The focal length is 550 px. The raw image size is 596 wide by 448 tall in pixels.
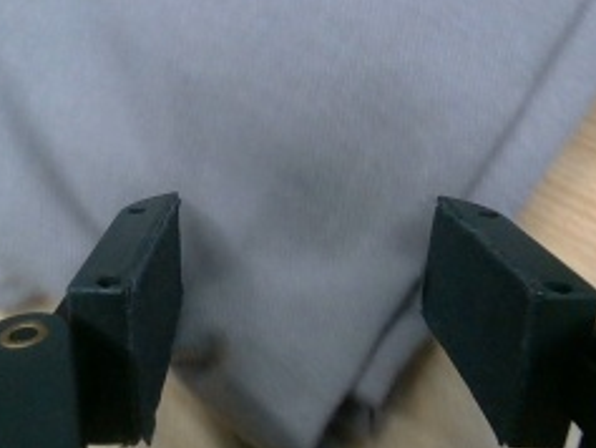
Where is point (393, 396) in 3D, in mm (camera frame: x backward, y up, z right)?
(-106, -33, 18)

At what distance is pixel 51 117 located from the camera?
108 mm

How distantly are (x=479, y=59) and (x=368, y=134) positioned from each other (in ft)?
0.093

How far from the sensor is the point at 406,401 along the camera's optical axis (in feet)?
0.351

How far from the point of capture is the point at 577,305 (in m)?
0.067

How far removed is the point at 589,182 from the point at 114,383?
0.382ft

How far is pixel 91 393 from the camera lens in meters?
0.066

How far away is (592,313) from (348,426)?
0.049 m

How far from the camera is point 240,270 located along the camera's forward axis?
96mm

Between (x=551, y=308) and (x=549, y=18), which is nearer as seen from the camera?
(x=551, y=308)

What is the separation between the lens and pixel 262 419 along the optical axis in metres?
0.089

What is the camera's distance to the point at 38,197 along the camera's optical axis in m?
0.100

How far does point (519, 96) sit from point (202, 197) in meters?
0.064

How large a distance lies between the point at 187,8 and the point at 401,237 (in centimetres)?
6.7

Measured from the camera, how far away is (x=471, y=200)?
4.03 inches

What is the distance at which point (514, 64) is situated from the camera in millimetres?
111

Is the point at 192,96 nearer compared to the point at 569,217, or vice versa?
the point at 192,96

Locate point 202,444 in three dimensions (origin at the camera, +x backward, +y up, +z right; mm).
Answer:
(-101, -41, -18)

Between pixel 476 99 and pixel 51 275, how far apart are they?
0.279ft

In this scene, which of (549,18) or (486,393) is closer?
(486,393)

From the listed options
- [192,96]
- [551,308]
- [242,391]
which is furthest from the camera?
[192,96]

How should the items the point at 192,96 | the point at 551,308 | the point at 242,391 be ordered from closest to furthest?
the point at 551,308
the point at 242,391
the point at 192,96

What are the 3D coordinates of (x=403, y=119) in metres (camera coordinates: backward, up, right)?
(-0.104, 0.020, 0.019)
